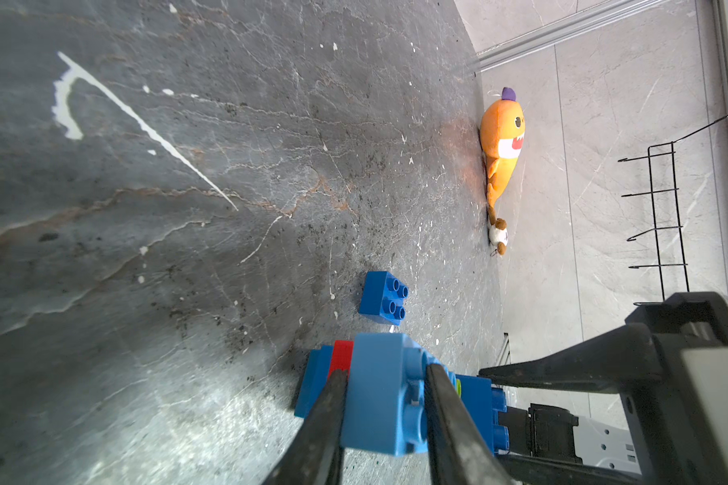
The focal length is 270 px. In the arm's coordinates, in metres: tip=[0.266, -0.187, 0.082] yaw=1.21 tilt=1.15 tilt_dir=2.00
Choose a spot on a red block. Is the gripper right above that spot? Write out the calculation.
Red block: at (344, 346)
Where the gripper would land: (385, 385)
Error right in the image ≈ 0.014 m (measured parallel to the ground, though from here the point appears left of the landing spot)
Error up in the image ≈ 0.008 m
Image right, in the arm's axes = (cos(yaw), sin(yaw)) = (cos(1.21), sin(1.21)) = (0.353, 0.936)
Image up, in the arm's axes = (-sin(yaw), cos(yaw)) = (-0.936, 0.353)
Move = error right × image right + error up × image up = 0.014 × (0.353, 0.936) + 0.008 × (-0.936, 0.353) = (-0.003, 0.016) m
Target = tip + move = (0.266, -0.187) + (-0.003, 0.016) = (0.263, -0.171) m
Distance to move = √((-0.003)² + 0.016²) = 0.016 m
Lined up (within 0.02 m)? 0.016 < 0.02, so yes
